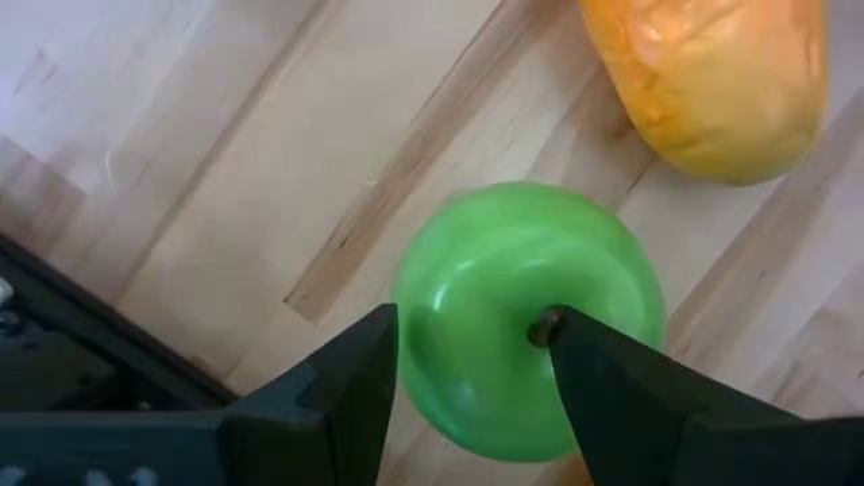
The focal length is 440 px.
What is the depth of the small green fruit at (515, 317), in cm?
11.4
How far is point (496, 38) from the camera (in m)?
0.155
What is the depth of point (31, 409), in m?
0.126
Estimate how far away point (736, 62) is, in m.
0.111
